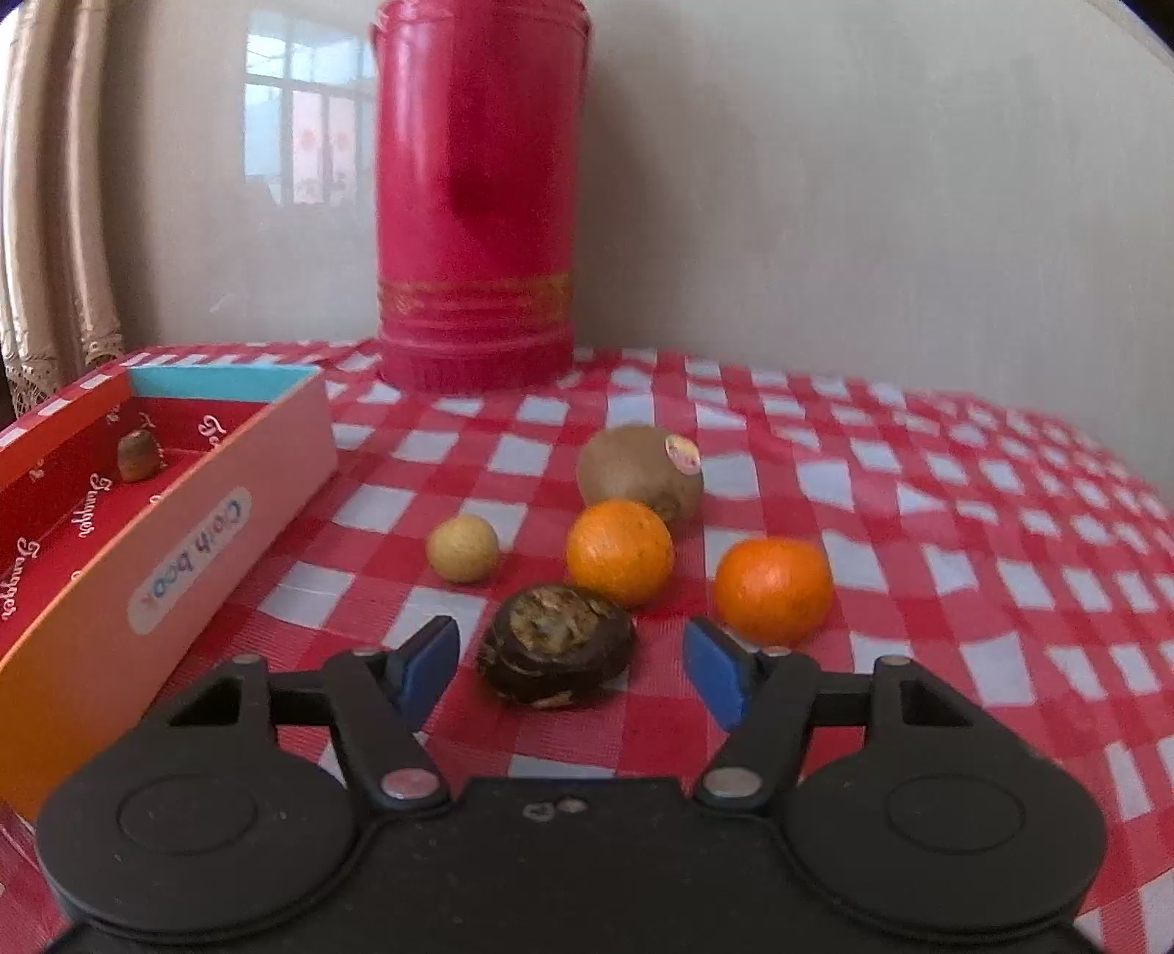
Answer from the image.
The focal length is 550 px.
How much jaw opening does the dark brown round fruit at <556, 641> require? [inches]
~1.6 in
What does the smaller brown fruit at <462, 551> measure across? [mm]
~27 mm
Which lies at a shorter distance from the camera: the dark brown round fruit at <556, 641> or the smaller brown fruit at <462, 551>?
the dark brown round fruit
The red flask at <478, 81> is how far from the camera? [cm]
~23.4 cm
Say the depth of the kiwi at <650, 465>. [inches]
~8.4 in
